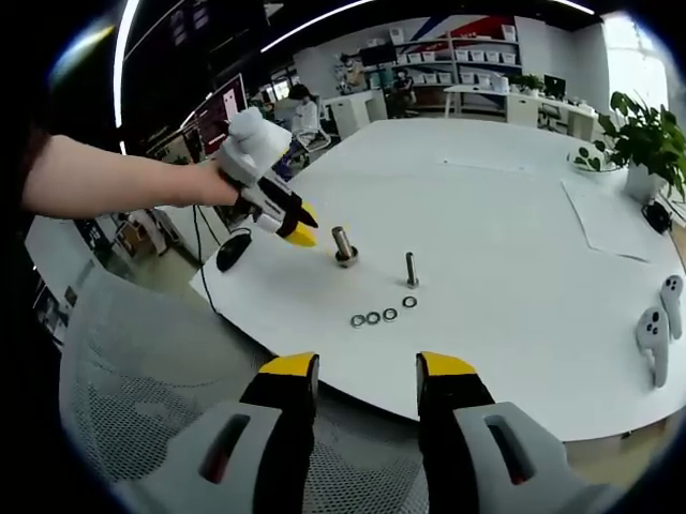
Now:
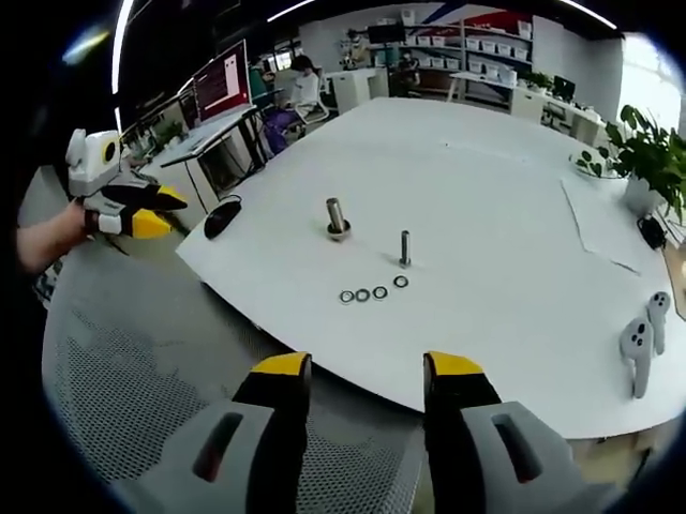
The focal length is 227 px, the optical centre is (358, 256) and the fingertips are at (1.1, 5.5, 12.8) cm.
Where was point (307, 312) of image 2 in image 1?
[320, 337]
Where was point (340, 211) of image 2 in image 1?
[346, 238]
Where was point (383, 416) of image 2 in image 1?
[397, 433]
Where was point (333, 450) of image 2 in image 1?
[350, 466]
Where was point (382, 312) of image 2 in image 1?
[392, 333]
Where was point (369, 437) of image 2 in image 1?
[384, 454]
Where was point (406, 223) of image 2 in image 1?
[411, 243]
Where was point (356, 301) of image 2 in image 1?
[367, 324]
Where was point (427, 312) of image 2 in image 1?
[436, 328]
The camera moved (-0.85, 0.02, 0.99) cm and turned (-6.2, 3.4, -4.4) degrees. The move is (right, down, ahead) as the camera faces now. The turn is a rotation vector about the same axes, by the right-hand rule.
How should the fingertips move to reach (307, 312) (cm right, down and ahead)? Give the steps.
Same point in image 1: (320, 337)
Lens distortion: small
Without the rotation = (320, 337) rotated by (6.2, -3.4, 4.4) degrees = (302, 308)
Disparity in x = 302 - 307 = -5 px, too small to triangulate
Depth ~ 28.4 cm
Right of the camera ~ -6.7 cm
Down from the camera ~ 7.3 cm
Offset = (right, down, depth) - fingertips = (-6.7, 7.3, 28.4) - (1.1, 5.5, 12.8) = (-7.8, 1.8, 15.6) cm
Between the fingers? no
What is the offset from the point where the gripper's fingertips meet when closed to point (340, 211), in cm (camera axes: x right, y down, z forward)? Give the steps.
Same point in image 1: (346, 238)
Lens distortion: small
Without the rotation = (346, 238) rotated by (6.2, -3.4, 4.4) degrees = (335, 211)
Disparity in x = 335 - 340 = -5 px, too small to triangulate
Depth ~ 32.6 cm
Right of the camera = (x - centre x) * depth / focal length = (340 - 358) * 32.6 / 227 = -2.6 cm
Down from the camera = (y - centre y) * depth / focal length = (211 - 256) * 32.6 / 227 = -6.5 cm
Offset = (right, down, depth) - fingertips = (-2.6, -6.5, 32.6) - (1.1, 5.5, 12.8) = (-3.7, -12.0, 19.8) cm
Between the fingers? no
